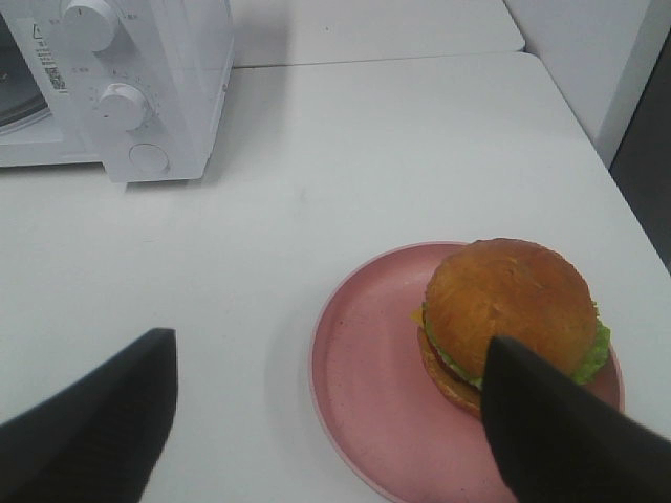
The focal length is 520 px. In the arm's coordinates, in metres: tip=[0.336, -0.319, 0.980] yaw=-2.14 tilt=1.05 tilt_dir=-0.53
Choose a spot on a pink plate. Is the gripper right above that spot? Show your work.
Pink plate: at (362, 367)
Spot straight below the gripper: below the image
Gap right in the image ≈ 0.013 m
Gap up in the image ≈ 0.114 m
Image right, in the arm's axes = (cos(yaw), sin(yaw)) = (cos(-2.14), sin(-2.14)) = (-0.539, -0.842)
Image up, in the arm's axes = (-sin(yaw), cos(yaw)) = (0.842, -0.539)
Move = gap right * image right + gap up * image up = 0.013 * (-0.539, -0.842) + 0.114 * (0.842, -0.539) = (0.089, -0.072) m
New position = tip + move = (0.336, -0.319) + (0.089, -0.072) = (0.425, -0.391) m
Length of the move = sqrt(0.089^2 + (-0.072)^2) = 0.114 m
Lined up (within 0.02 m)? 0.114 >= 0.02, so no
